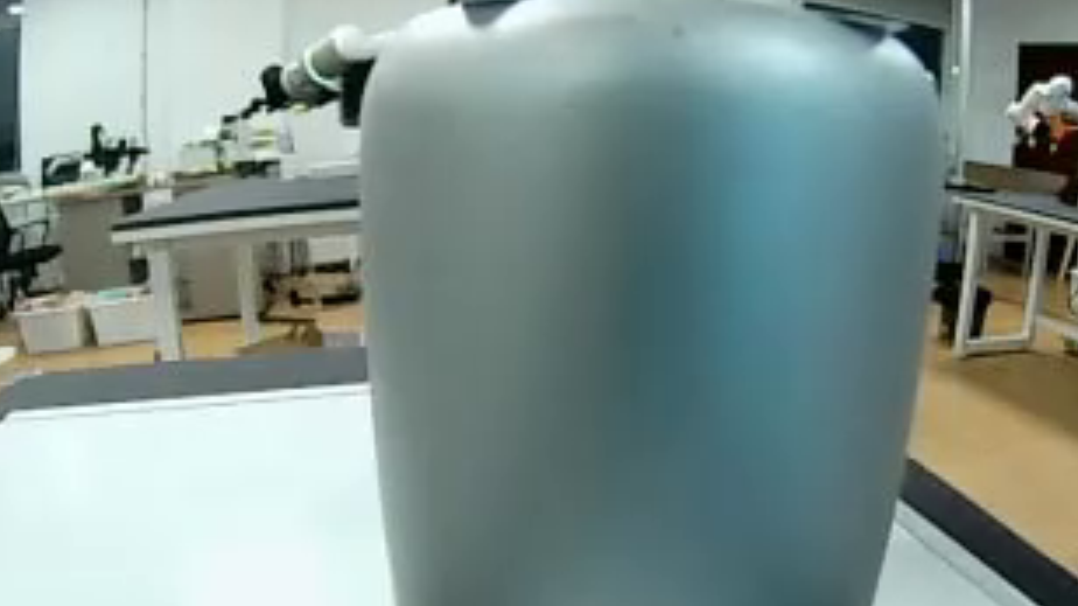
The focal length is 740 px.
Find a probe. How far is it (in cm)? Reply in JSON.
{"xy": [631, 443], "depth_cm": 6.1}
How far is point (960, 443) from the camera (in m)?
2.327
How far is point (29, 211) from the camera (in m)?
3.695
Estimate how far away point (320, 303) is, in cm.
383.6
